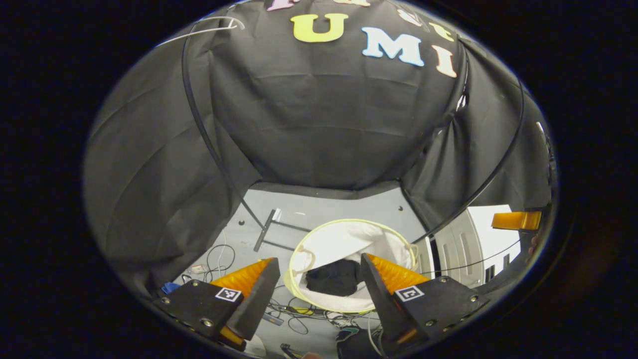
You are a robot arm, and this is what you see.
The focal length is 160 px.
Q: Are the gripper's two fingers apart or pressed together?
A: Apart
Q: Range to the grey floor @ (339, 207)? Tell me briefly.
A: I'd say 39.3 in.
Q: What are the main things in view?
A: Gripper fingers, a round yellow-rimmed container, dark cloth-like item, cables, black curtains, colourful letters
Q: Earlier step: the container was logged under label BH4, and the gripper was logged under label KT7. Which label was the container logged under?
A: BH4
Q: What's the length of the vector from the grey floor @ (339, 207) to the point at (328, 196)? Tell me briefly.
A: Just about 4.6 in.
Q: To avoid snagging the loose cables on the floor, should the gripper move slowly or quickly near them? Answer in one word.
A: Slowly
